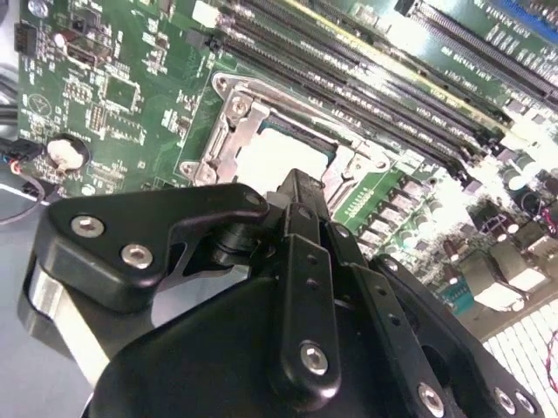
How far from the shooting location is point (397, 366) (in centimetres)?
6.9

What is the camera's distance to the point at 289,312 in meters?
0.071

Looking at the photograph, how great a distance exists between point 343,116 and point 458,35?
0.059m

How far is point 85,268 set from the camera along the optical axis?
0.216ft

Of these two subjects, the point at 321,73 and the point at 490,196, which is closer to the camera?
the point at 321,73

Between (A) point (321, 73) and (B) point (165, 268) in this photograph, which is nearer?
(B) point (165, 268)

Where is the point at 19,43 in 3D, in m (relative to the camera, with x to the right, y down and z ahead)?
(-0.125, -0.079, 0.166)

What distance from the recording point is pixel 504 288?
20.2 cm

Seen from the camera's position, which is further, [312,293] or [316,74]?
[316,74]

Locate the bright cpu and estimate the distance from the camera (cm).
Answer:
[270, 157], 18.6 cm

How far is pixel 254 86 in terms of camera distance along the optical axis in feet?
0.561

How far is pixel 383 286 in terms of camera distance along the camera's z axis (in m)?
0.094

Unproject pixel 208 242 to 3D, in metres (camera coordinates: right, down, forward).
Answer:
(-0.021, 0.011, 0.107)

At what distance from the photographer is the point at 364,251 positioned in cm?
23.0

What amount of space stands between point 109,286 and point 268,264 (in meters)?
0.046

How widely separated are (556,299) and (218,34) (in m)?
0.226

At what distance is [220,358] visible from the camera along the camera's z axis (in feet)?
0.206

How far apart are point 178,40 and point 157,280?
5.26 inches
